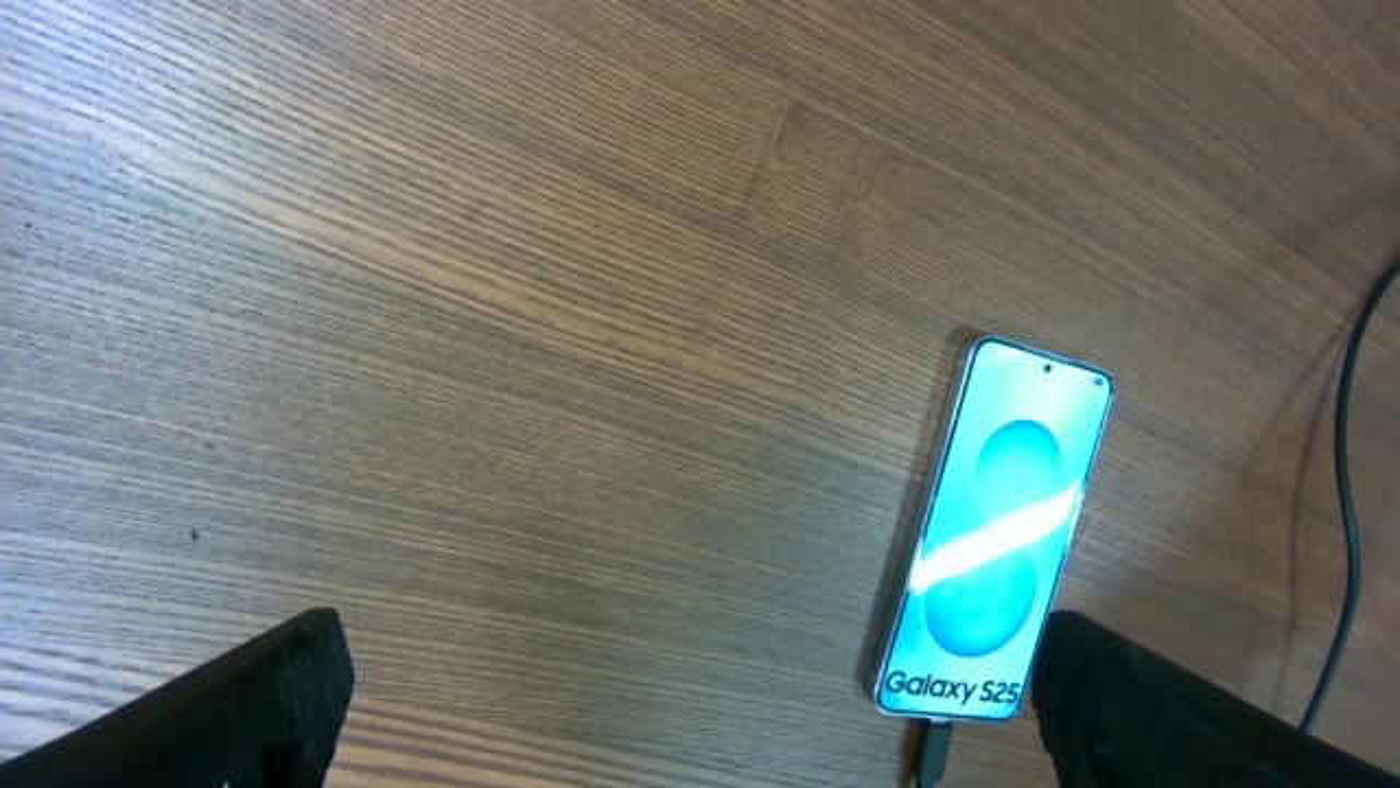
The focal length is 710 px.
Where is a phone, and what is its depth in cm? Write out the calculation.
Location: (1033, 397)
Edges: (938, 716), (1045, 353)
Apparent span = √((1045 - 938)² + (716 - 353)²) = 378 px
Real span ≈ 14.5 cm
Depth = focal length · real span / apparent span = 710 · 14.5 / 378 = 27.2 cm
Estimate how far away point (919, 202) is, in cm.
25.0
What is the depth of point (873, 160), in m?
0.242
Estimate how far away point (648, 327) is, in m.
0.225
